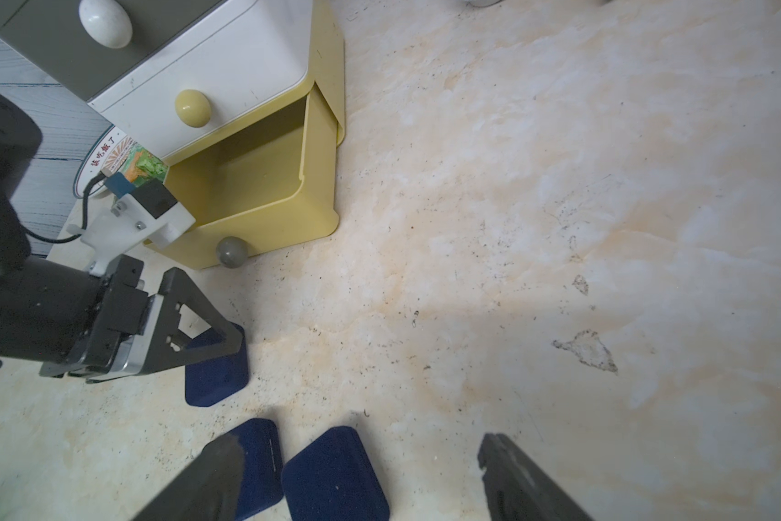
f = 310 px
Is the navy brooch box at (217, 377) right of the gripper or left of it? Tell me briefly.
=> For alignment with the navy brooch box at (217, 377), the direction of travel is left.
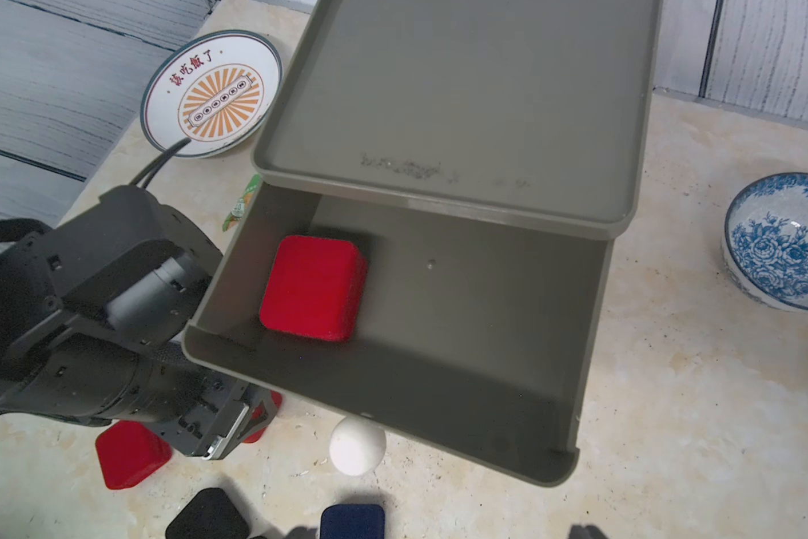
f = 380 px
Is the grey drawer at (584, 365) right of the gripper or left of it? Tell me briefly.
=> For alignment with the grey drawer at (584, 365), the direction of travel is right.
